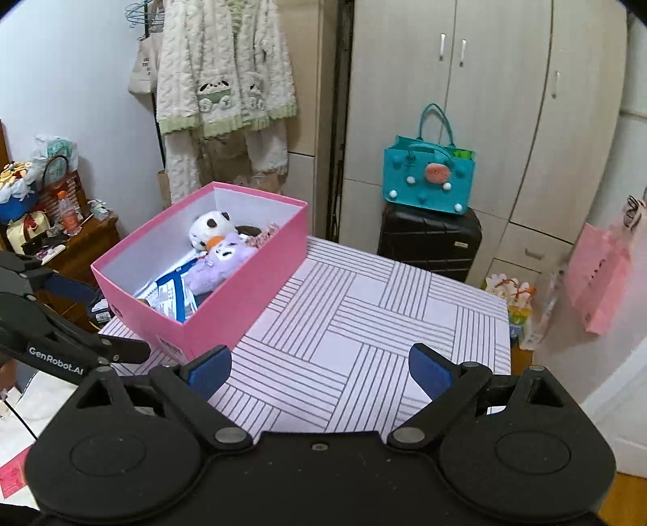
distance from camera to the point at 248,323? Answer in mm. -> 389 mm.
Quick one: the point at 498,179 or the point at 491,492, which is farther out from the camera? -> The point at 498,179.
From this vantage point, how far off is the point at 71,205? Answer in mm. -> 751 mm.
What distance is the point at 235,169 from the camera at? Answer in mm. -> 1387 mm.
